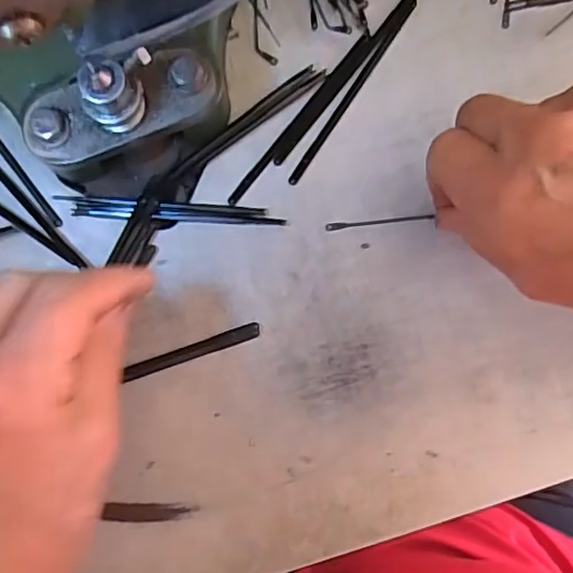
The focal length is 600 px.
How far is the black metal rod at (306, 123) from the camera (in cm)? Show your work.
Opposite edges: (371, 36), (235, 205)
Actual size ≈ 10.0 cm
Size in pixels = √((371 - 235)² + (205 - 36)²) = 217 px
Distance from the camera = focal length · actual size / size in pixels = 600 · 10.0 / 217 = 27.6 cm
